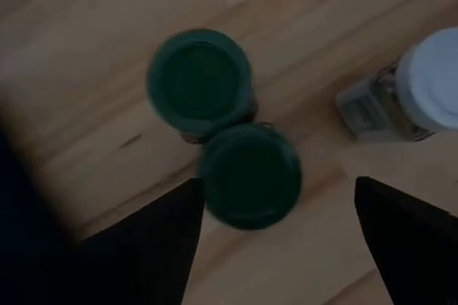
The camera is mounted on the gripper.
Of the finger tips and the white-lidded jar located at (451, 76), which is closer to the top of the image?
The white-lidded jar located at (451, 76).

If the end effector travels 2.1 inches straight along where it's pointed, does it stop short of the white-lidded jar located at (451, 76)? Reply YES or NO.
NO.

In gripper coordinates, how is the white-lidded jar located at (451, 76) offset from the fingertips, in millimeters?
Right: 75 millimeters / up: 37 millimeters / forward: 35 millimeters.

